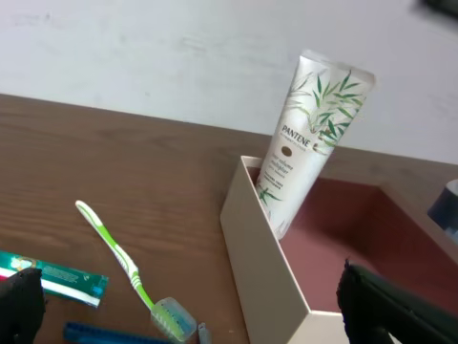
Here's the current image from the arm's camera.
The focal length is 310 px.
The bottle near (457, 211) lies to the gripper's right.
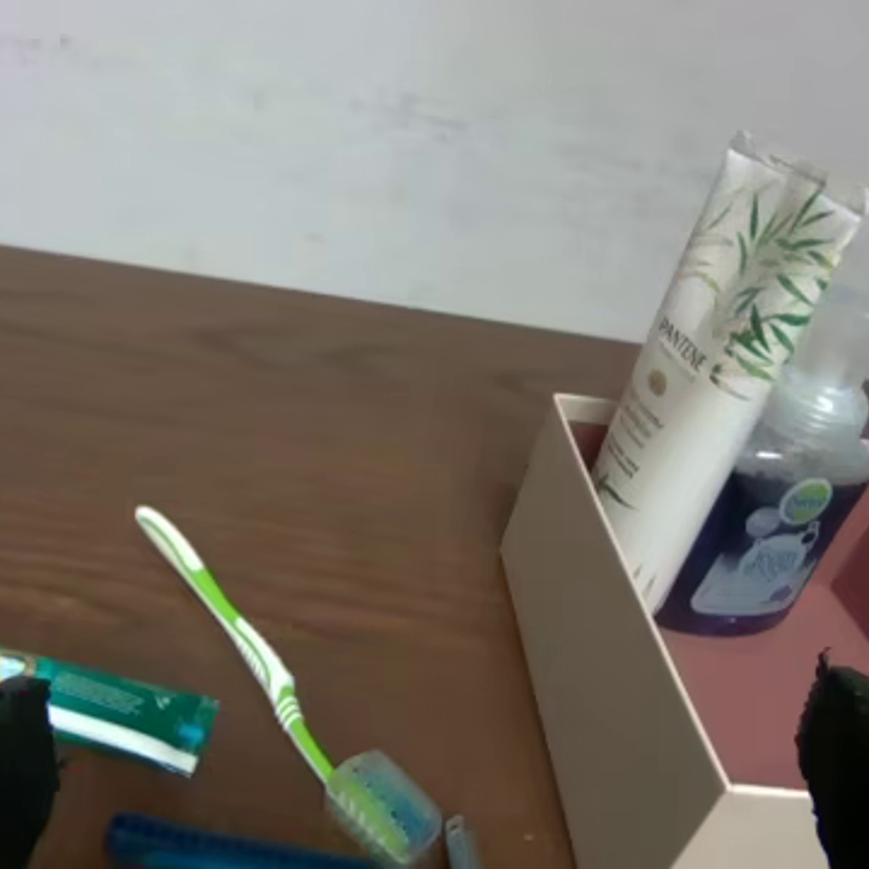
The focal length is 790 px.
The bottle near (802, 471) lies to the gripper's right.
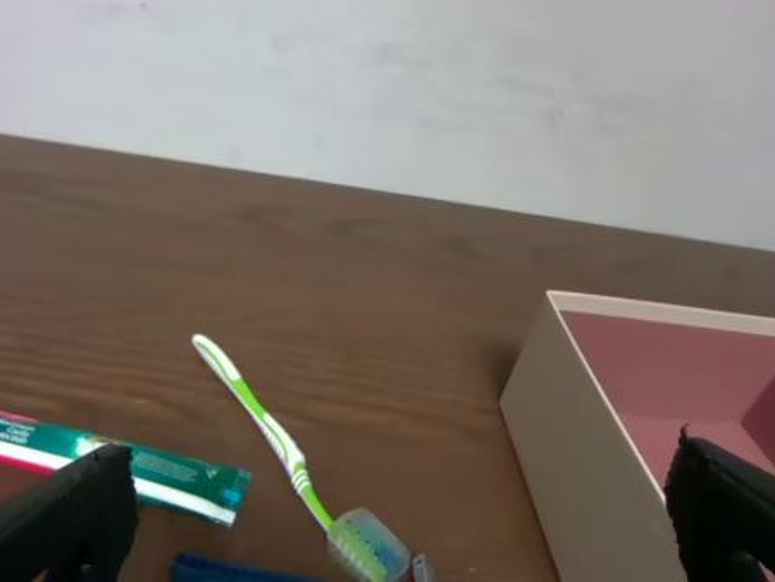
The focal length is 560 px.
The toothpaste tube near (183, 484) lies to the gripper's left.
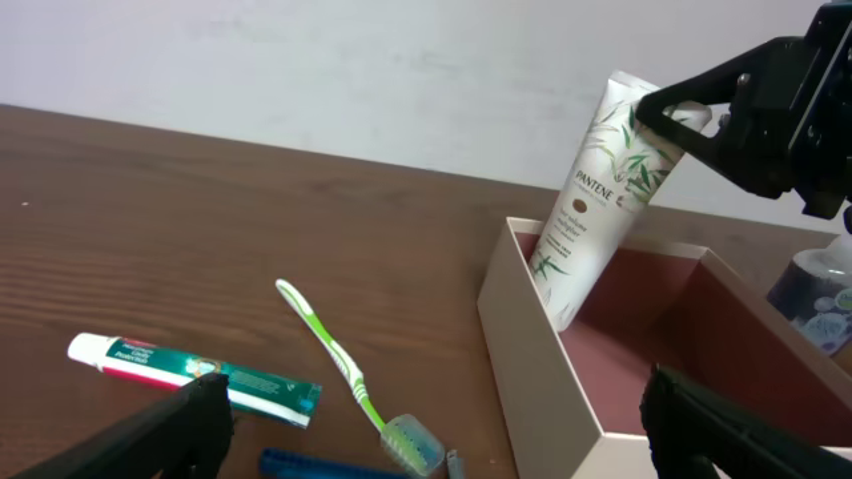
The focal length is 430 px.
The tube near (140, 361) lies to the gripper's left.
